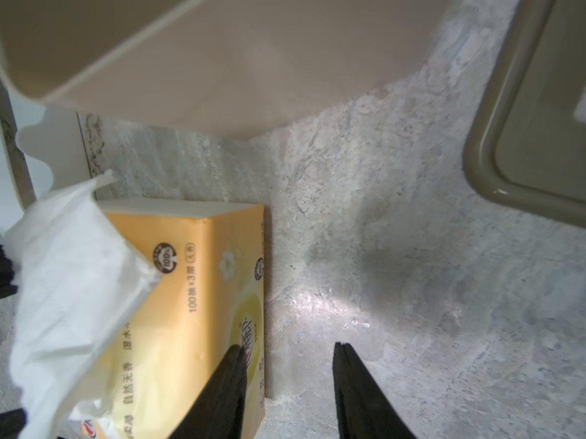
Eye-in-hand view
Say whether the tissue pack located at column 193, row 289 is located less than 7.1 inches from the camera that shot this. yes
What's the distance to the point at column 438, row 411 from the camera position? Use inches. around 5.2 inches
Compute the depth of the point at column 348, row 211 in camera coordinates. Use inches. around 5.0 inches
distance camera the point at column 528, row 194
Use inches. around 4.1 inches
Is the point at column 100, row 269 set back farther from the camera than the point at column 309, row 272? no
Estimate the camera's range to the point at column 382, row 105. Use inches. around 4.5 inches
Find the distance between the tissue pack located at column 193, row 289 and the point at column 100, row 269. Use inches. around 1.2 inches
Where along the depth axis is the point at column 48, row 273, counting from the camera? Use inches. around 3.2 inches
